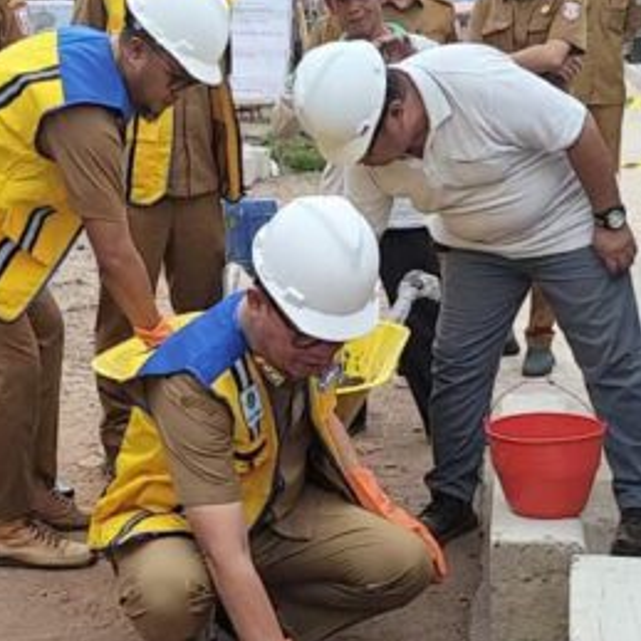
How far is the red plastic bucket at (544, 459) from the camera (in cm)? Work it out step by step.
Opposite edges: (490, 460), (601, 460)
Real span ≈ 28.3 cm
Span in pixels = 601 − 490 = 111 px
Focal length ≈ 1390 px
Depth = focal length × real span / span in pixels = 1390 × 28.3 / 111 = 354.4 cm
